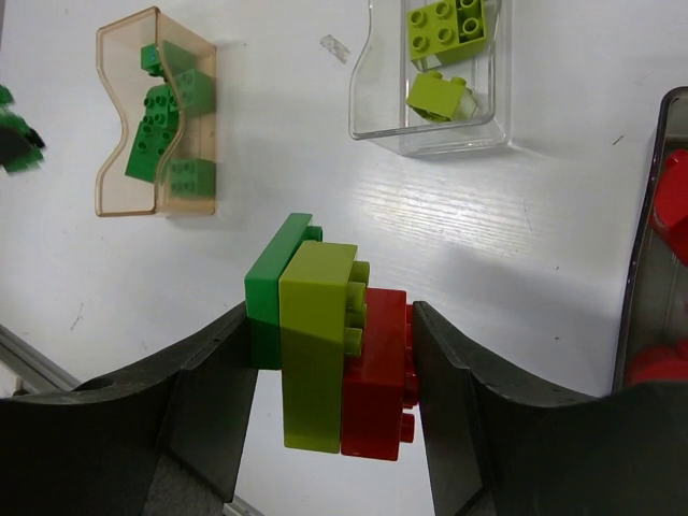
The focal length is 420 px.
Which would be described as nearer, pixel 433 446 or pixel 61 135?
pixel 433 446

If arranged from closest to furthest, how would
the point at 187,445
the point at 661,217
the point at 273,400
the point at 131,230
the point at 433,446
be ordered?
the point at 187,445, the point at 433,446, the point at 661,217, the point at 273,400, the point at 131,230

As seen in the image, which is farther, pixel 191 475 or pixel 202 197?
pixel 202 197

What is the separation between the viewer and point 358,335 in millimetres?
125

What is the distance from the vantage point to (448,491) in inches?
3.57

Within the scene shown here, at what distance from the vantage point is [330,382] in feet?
0.410

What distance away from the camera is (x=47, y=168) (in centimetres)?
51.6

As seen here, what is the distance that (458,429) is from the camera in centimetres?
8.2

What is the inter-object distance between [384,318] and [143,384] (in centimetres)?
8.8

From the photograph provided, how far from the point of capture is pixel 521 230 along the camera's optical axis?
0.256 m

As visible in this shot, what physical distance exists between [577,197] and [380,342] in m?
0.171

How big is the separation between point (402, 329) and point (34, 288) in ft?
1.885

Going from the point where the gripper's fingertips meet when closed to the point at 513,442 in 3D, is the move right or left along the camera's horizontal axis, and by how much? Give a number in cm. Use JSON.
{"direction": "right", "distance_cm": 2.6}

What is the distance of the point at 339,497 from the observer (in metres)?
0.318

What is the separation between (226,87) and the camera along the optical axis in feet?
1.220

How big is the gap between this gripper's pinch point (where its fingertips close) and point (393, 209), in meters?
0.159

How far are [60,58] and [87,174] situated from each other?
0.156 meters

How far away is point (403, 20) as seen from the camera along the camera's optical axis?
0.958 ft

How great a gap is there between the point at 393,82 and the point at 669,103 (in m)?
0.172

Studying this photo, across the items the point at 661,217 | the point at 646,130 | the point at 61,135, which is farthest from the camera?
the point at 61,135

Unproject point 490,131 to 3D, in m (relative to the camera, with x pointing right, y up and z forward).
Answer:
(0.087, 0.078, 0.265)

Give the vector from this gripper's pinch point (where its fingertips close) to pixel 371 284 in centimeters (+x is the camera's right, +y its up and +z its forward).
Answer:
(1.9, -0.2, 15.6)

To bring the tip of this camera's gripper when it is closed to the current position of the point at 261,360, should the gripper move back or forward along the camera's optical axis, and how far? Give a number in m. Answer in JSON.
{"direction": "back", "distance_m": 0.021}

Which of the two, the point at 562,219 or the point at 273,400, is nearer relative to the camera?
the point at 562,219

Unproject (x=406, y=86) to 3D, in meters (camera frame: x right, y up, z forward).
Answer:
(0.037, 0.117, 0.291)

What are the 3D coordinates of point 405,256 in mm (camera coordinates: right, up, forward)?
(36, -1, 292)

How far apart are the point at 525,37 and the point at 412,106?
8.1 centimetres
